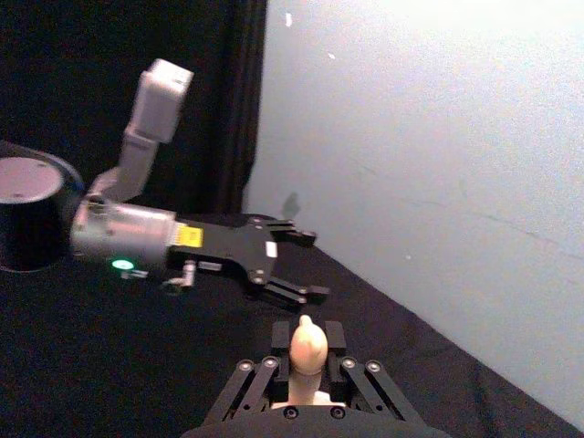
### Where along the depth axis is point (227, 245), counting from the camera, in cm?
33cm

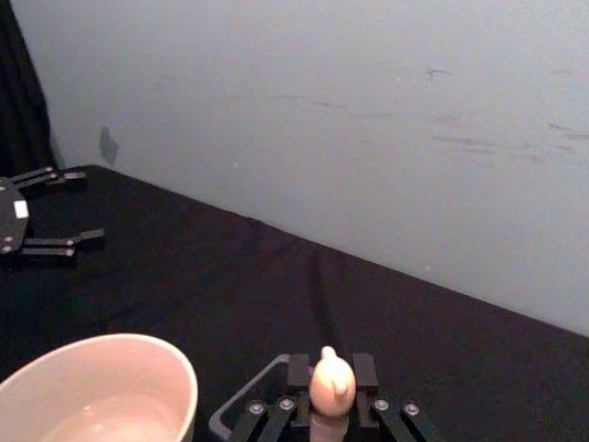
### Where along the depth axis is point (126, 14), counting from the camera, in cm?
64cm

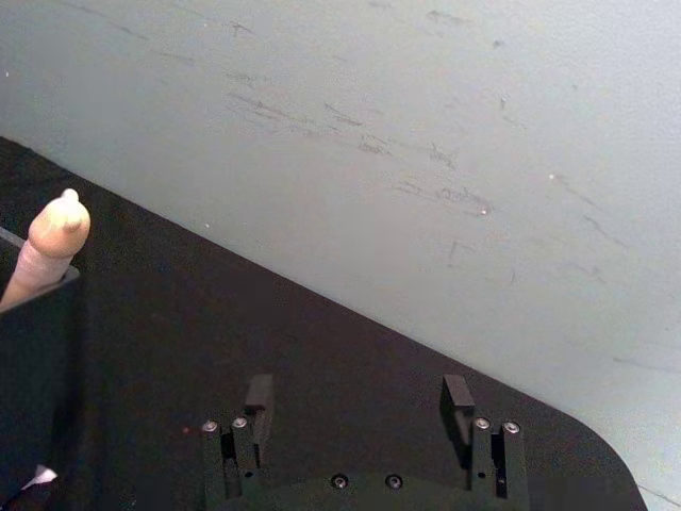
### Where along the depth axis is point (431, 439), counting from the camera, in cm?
33cm

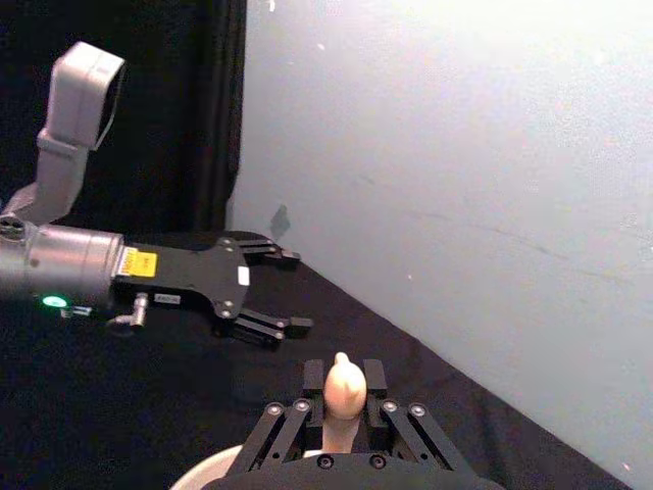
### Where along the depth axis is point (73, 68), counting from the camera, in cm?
19cm

